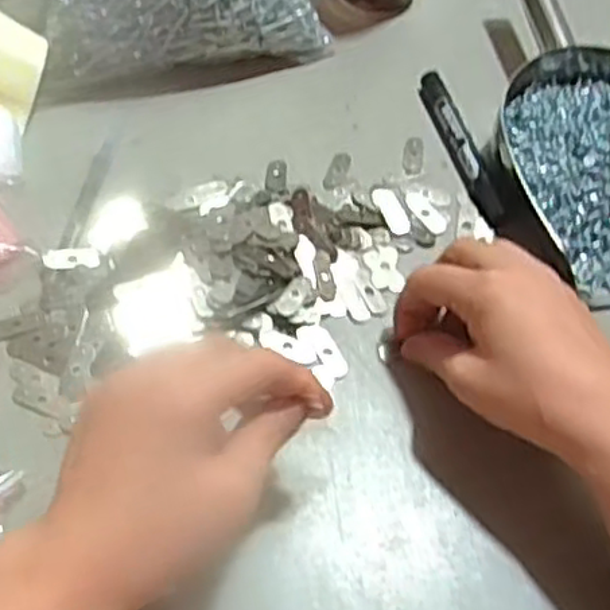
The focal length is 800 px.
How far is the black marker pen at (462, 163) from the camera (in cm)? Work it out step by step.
Edges: (424, 74), (502, 229)
True size across the line of sight ≈ 11.4 cm
Size in the image = √((502 − 424)² + (229 − 74)²) = 174 px
Distance = focal length × true size / size in the image = 800 × 11.4 / 174 = 52.4 cm
